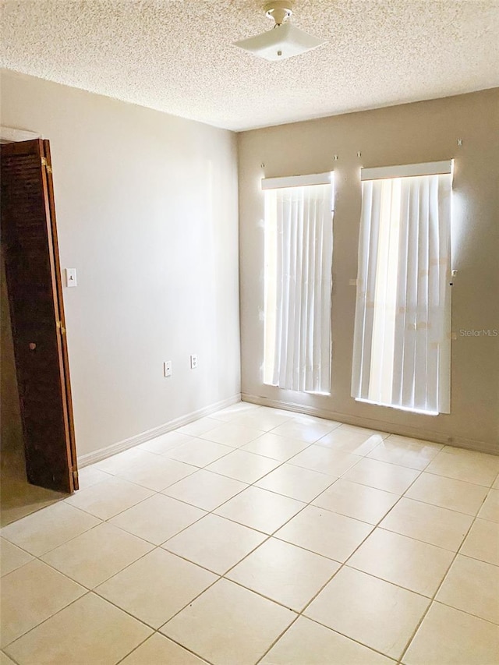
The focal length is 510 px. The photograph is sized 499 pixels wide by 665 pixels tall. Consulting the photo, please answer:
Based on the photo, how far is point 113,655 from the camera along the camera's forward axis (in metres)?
1.73

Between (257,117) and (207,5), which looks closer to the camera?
(207,5)

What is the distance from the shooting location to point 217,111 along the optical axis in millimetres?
3514

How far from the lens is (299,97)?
10.5ft

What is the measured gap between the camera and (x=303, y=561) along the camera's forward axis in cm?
222

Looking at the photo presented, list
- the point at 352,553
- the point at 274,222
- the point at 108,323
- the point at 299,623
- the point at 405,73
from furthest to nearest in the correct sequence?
the point at 274,222 → the point at 108,323 → the point at 405,73 → the point at 352,553 → the point at 299,623

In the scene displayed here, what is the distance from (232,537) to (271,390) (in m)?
1.99

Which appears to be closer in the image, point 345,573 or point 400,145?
point 345,573

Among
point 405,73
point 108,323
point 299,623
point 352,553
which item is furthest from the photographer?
point 108,323

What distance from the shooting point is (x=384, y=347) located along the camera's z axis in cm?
362

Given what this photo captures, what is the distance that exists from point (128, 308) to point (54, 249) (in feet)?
2.54

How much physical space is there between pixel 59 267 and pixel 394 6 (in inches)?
78.9

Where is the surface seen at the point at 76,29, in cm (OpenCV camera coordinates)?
(-72, -126, 211)

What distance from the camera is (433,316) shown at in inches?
133

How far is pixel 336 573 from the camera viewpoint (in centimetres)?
214

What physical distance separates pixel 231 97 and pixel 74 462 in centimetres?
238

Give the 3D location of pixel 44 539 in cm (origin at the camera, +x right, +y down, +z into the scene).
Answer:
(-97, 98, 240)

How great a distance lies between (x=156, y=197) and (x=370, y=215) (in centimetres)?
149

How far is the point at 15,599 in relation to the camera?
2.00m

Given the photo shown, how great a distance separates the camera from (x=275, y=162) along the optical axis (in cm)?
401

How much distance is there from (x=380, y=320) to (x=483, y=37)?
1.82 meters

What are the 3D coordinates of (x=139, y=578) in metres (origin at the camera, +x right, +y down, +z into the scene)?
(-0.46, 1.02, 2.11)

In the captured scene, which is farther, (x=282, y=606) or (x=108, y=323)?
(x=108, y=323)
